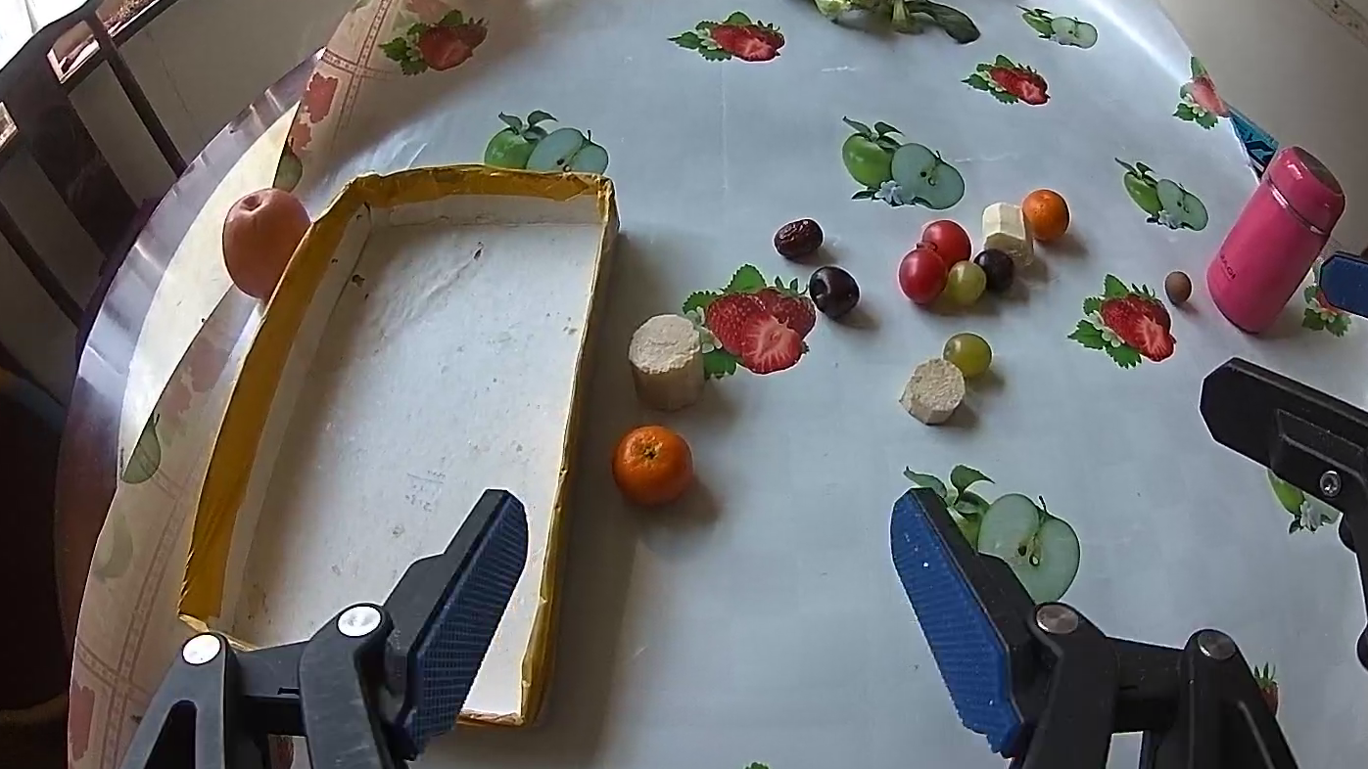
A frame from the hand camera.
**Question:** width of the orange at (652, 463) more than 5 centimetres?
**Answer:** No

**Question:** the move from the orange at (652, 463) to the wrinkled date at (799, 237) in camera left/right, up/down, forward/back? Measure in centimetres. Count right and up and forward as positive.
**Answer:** 7.8, 11.4, 9.6

